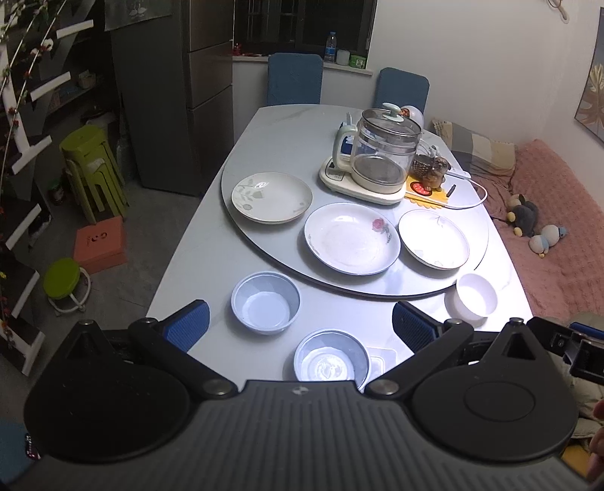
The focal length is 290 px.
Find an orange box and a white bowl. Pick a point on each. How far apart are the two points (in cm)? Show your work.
Orange box: at (99, 249), depth ≈ 135.7 cm
White bowl: at (265, 300), depth ≈ 53.0 cm
Gap across the image ≈ 112.5 cm
Depth gap = 135.7 - 53.0 = 82.7 cm
Straight-line distance = √(gap across the image² + depth gap²) = √(112.5² + 82.7²) = 139.6 cm
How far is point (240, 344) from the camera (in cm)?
46.1
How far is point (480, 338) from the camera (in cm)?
8.4
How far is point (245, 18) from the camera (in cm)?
156.5
